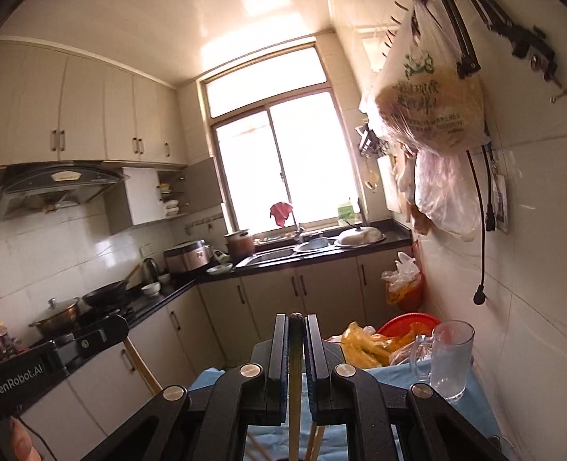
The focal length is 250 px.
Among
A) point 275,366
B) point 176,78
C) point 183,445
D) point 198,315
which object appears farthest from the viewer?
point 176,78

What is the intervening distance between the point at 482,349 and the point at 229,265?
5.081 ft

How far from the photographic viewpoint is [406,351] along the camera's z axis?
71.7 cm

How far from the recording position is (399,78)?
14.71 inches

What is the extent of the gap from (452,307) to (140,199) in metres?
1.960

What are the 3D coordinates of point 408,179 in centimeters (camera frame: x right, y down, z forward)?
(44.7, -19.6, 80.6)

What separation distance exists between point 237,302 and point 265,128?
147.8 centimetres

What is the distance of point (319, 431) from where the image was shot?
214 millimetres

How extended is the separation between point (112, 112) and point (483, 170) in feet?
6.467

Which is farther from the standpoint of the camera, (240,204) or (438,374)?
(240,204)

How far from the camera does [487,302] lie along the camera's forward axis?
0.466 metres

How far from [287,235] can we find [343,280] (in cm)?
78.8

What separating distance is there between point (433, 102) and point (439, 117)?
30 millimetres

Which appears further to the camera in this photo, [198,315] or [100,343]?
[198,315]

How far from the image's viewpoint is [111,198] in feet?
4.984

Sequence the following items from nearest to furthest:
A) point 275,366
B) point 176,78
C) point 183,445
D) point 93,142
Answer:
point 183,445 < point 275,366 < point 93,142 < point 176,78

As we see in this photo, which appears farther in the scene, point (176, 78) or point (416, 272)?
point (176, 78)

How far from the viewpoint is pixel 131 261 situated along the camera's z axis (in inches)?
68.41

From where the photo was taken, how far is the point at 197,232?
2.234 meters

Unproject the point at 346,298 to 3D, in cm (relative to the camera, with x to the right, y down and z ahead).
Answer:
(38.4, 40.9, 142.8)

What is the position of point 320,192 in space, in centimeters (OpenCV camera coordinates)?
(30.3, -32.2, 204.3)

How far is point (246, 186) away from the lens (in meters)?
2.198

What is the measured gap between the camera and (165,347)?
1.207 m
